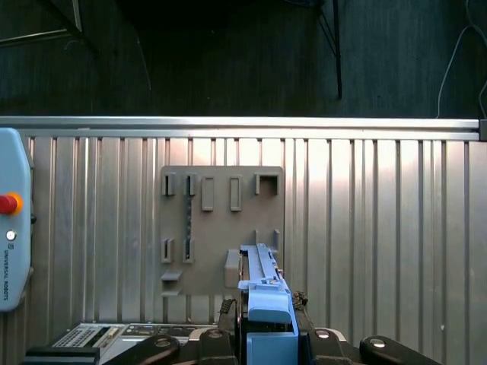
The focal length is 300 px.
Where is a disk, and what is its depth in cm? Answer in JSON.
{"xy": [260, 277], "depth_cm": 16.1}
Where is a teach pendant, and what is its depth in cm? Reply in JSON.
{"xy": [11, 220], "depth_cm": 47.3}
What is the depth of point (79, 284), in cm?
51.5
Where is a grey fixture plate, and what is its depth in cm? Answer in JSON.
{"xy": [220, 228], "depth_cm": 50.3}
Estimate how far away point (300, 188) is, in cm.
51.7
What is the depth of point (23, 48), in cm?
134.6
